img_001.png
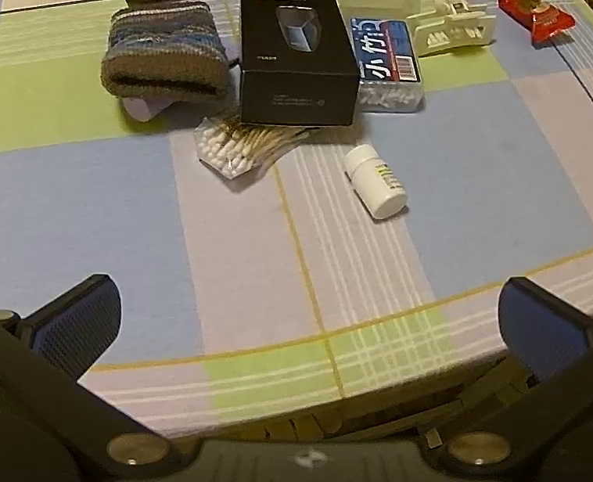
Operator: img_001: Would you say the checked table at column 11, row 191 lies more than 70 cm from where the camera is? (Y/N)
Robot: N
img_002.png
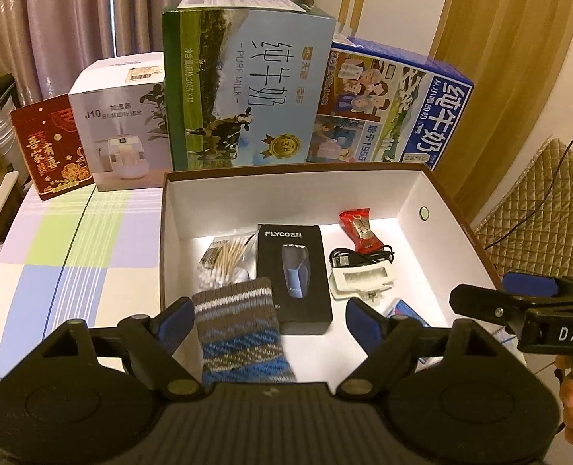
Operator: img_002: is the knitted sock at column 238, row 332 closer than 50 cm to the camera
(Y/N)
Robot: Y
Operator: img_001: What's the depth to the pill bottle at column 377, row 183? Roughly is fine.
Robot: In camera coordinates, the pill bottle at column 377, row 183 has a depth of 38 cm.
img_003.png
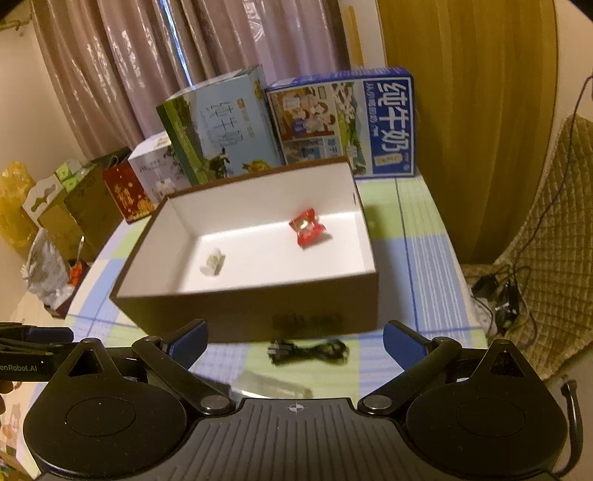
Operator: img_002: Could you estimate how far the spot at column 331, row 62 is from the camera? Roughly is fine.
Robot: The scene depth at the spot at column 331, row 62 is 36 cm.
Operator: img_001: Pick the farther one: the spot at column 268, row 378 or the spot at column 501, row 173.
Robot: Of the pair the spot at column 268, row 378 and the spot at column 501, row 173, the one farther out is the spot at column 501, row 173.
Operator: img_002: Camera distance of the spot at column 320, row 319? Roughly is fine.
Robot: The spot at column 320, row 319 appears at a camera distance of 29 cm.
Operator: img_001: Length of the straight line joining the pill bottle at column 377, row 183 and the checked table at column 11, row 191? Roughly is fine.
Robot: In the real scene, the pill bottle at column 377, row 183 and the checked table at column 11, row 191 are separated by 25 cm, point to point.
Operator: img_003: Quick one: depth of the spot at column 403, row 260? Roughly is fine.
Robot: The picture puts the spot at column 403, row 260 at a depth of 40 cm.
